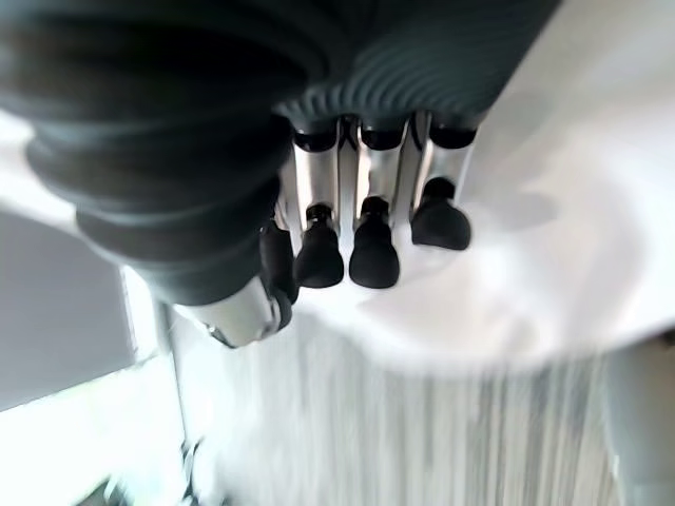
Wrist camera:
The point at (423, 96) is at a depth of 0.07 metres.
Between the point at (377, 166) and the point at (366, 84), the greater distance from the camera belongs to the point at (377, 166).
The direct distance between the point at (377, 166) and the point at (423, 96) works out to 0.04 metres.
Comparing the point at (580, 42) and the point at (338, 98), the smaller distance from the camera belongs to the point at (338, 98).
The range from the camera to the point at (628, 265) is 0.16 metres.
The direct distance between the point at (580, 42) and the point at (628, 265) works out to 0.10 metres.
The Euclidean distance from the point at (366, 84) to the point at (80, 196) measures 0.06 metres.
